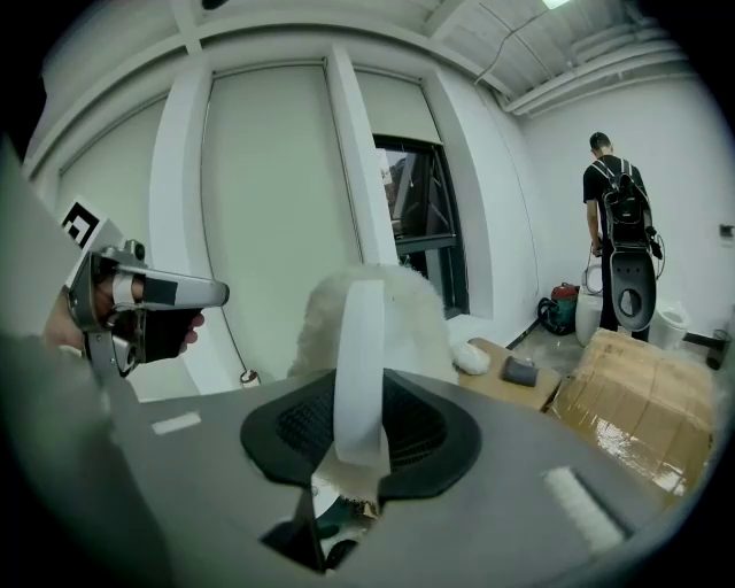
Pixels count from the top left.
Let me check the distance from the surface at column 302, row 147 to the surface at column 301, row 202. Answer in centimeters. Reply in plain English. A straight line from the surface at column 302, row 147 to the surface at column 301, row 202 would be 34.8 cm long.
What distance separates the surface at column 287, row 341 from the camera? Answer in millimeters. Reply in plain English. The distance between the lens and the surface at column 287, row 341 is 843 mm.
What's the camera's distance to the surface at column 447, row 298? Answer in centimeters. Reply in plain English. Measured from the camera, the surface at column 447, row 298 is 155.5 cm away.
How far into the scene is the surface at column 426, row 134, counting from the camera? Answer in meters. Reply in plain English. The estimated depth of the surface at column 426, row 134 from the camera is 1.049 m.
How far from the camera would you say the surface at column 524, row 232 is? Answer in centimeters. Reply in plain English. The z-distance from the camera to the surface at column 524, row 232 is 125.0 cm.
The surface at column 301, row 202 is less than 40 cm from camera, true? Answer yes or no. No
